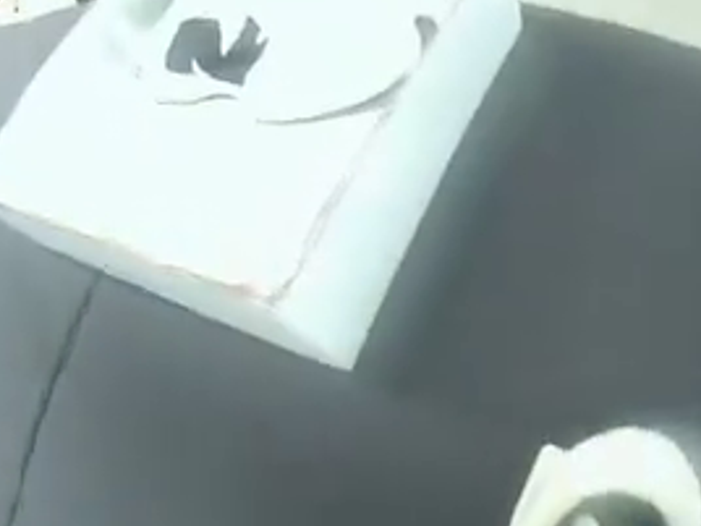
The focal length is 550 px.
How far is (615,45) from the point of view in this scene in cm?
36.2

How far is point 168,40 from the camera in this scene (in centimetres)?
41.5

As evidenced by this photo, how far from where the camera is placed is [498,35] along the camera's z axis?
355 millimetres

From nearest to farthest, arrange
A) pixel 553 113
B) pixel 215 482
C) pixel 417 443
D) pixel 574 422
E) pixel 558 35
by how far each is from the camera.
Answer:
pixel 574 422, pixel 417 443, pixel 215 482, pixel 553 113, pixel 558 35

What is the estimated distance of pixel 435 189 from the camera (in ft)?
1.157

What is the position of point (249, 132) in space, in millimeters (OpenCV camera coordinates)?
(-84, -106, 433)

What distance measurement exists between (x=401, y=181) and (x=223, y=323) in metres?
0.149

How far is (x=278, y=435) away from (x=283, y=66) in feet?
0.836

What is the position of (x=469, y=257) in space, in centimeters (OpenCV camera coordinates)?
(7.0, -0.3, 32.4)

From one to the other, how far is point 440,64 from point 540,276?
0.444 ft

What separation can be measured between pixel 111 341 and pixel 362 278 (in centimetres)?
22.5

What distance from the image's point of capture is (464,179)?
34.9 cm

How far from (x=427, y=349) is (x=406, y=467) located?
6.7cm

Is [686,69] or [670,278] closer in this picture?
[670,278]

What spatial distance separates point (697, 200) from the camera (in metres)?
0.292

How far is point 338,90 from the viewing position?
1.264ft

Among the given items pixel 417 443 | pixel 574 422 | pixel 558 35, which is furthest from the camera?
pixel 558 35

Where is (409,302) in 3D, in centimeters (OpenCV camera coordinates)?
(3.5, 2.3, 32.5)

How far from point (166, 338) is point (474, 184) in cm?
23.5

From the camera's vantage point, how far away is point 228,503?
1.029ft

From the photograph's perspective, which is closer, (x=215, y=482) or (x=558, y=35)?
(x=215, y=482)

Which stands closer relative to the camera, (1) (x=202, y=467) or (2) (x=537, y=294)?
(2) (x=537, y=294)

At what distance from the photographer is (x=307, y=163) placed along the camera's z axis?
0.396 m
